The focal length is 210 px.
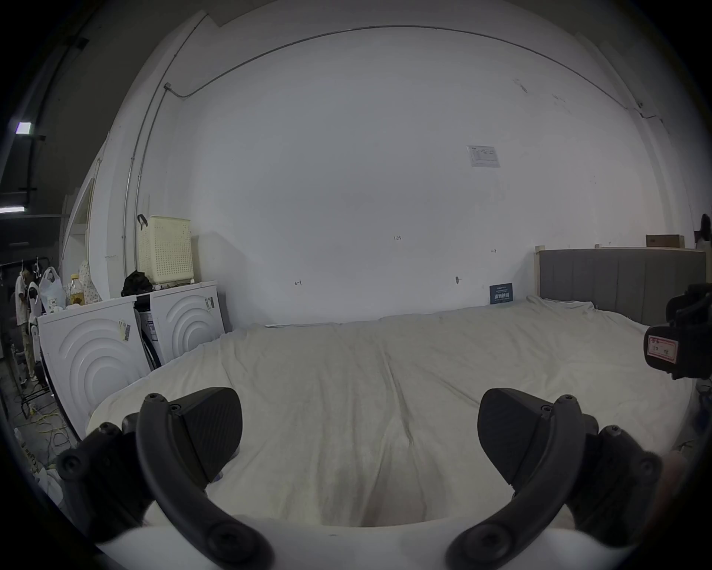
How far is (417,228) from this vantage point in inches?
46.67

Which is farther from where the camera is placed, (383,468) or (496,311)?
(496,311)

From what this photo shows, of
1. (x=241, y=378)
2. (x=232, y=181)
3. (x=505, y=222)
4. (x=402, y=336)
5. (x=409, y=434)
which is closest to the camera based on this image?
(x=409, y=434)

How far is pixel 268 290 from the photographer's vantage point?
1.349 metres

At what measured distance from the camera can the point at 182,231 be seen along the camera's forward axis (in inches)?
46.04

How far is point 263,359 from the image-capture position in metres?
0.742

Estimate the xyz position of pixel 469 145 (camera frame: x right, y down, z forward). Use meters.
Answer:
(0.750, -0.928, 1.070)

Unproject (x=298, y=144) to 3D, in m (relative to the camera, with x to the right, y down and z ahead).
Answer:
(-0.399, -0.972, 1.209)

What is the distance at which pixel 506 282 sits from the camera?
3.744 feet

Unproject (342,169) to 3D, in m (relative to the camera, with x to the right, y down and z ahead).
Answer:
(-0.090, -0.732, 1.198)

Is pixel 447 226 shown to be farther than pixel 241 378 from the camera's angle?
Yes

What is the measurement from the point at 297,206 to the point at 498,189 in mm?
1322

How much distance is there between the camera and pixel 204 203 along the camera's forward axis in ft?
4.453

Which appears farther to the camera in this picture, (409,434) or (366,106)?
(366,106)

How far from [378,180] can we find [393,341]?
93.4 cm

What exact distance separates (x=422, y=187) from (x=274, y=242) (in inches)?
39.10

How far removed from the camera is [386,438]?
328mm

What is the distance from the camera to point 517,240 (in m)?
1.101

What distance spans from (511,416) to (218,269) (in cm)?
175.1

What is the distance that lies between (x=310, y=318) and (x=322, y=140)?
1.189 m

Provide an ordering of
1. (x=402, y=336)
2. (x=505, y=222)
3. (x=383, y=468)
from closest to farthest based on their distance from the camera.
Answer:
1. (x=383, y=468)
2. (x=402, y=336)
3. (x=505, y=222)

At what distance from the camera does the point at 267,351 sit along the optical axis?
0.815 metres

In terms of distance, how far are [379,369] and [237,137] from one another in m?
1.894
